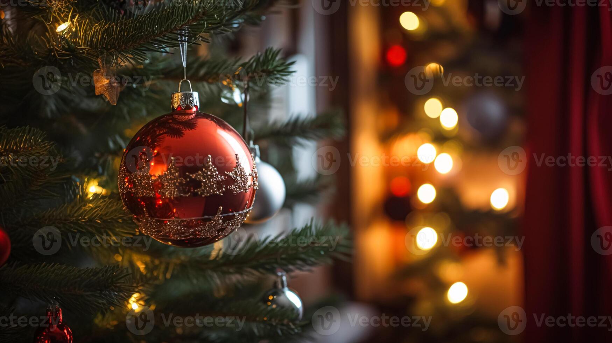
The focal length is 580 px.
the red christmas ornament at (187, 176) broader than 2 in
(A) Yes
(B) No

(A)

Next: overall length of the hanging wire at (245, 113).
(A) 1.7 in
(B) 1.0 in

(A)

Depth to the green pine branch at (241, 257), please.
(A) 15.2 in
(B) 4.7 in
(C) 27.4 in
(D) 8.5 in

(A)

Depth to the small silver bauble at (266, 191), please.
(A) 121.6 in
(B) 31.5 in
(C) 61.9 in
(D) 16.1 in

(D)

How far does the camera sit from the hanging wire at (245, 113)?
(A) 15.9 in
(B) 28.1 in

(A)

